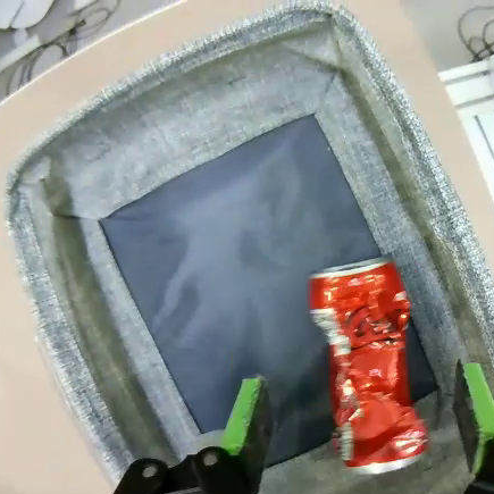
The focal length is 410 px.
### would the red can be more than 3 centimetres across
yes

